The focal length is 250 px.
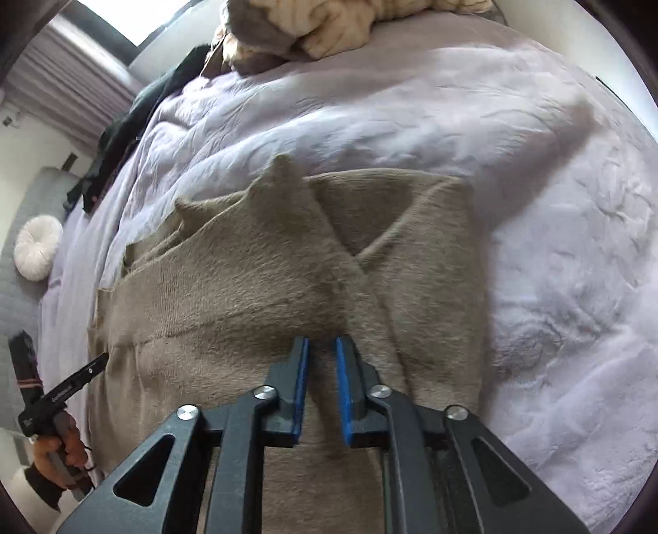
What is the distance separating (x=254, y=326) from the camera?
4.72 inches

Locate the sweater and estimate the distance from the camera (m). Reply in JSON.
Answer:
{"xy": [226, 296], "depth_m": 0.134}

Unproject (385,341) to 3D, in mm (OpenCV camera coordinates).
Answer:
(25, 24, 96)

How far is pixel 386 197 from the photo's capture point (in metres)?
0.107

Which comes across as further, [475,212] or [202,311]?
[202,311]

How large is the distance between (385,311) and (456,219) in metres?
0.049

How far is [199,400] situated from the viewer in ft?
0.412

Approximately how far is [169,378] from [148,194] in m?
0.236

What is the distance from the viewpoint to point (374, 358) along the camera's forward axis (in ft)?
0.315

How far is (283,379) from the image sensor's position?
86mm

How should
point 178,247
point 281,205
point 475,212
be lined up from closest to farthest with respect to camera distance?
point 475,212 → point 281,205 → point 178,247

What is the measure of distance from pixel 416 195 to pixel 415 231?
0.017 metres

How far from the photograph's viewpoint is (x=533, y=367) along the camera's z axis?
0.224ft

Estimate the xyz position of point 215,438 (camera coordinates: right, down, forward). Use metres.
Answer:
(-0.034, 0.050, 0.063)

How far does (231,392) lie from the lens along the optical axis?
0.119 metres

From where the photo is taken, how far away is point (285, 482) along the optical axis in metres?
0.095

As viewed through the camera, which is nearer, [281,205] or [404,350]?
[404,350]

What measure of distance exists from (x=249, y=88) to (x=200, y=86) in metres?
0.229
